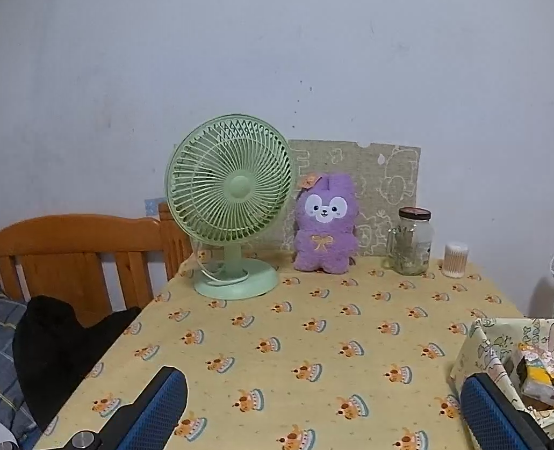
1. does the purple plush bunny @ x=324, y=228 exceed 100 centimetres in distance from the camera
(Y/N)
N.
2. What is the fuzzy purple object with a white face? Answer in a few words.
A plush toy
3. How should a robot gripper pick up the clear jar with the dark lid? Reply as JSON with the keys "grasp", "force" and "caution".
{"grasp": "around the sides of the jar body", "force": "gentle but firm", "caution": "keep it upright and avoid knocking it, as it may be breakable"}
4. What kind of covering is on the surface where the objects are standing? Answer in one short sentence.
They stand on a yellowish cloth with a repeating colourful print.
